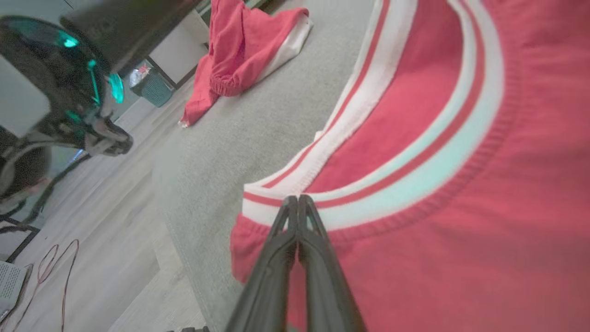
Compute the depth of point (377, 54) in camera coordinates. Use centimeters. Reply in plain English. Looks like 12.3 cm.
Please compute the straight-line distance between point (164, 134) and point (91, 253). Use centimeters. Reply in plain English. It comes to 93.1 cm.
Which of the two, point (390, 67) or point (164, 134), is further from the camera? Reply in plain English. It's point (164, 134).
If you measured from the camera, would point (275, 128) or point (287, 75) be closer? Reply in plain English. It looks like point (275, 128) is nearer.
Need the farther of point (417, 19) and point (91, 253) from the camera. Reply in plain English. point (91, 253)
